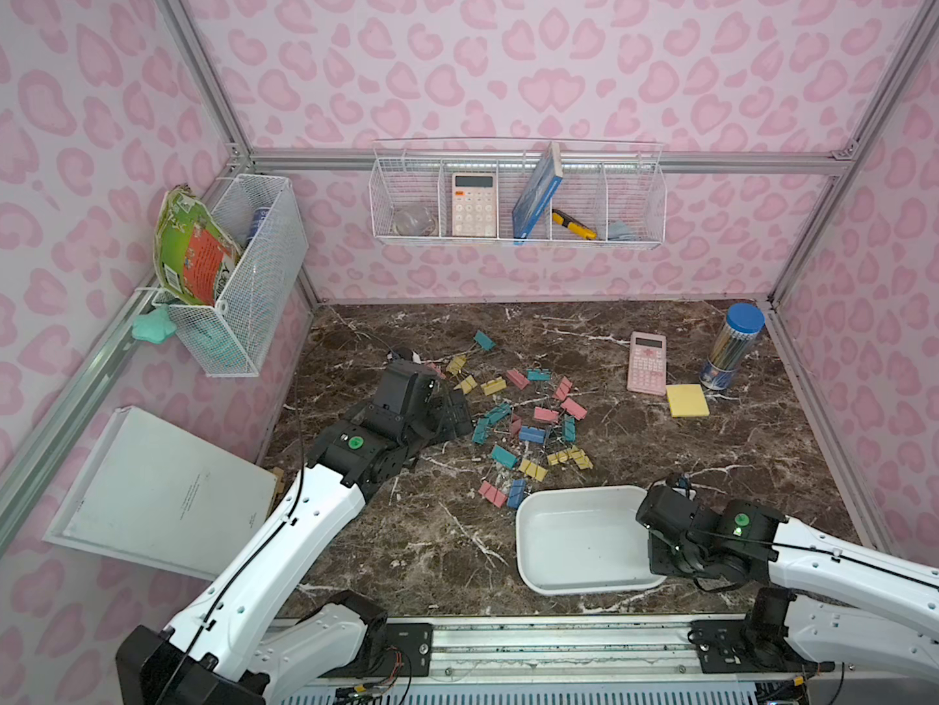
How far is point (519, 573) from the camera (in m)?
0.763
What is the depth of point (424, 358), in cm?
112.6
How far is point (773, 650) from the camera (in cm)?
63.8
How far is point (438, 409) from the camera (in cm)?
68.5
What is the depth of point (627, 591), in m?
0.799
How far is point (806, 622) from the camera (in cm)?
61.7
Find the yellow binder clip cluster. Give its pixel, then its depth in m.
(578, 455), 0.915 m
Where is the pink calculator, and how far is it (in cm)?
(646, 364), 108.1 cm
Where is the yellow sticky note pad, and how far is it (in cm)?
(684, 401), 103.6 cm
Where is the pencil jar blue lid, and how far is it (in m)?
(745, 322), 0.912 m
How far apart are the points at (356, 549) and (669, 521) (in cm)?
55.0
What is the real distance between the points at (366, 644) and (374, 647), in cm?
1.6
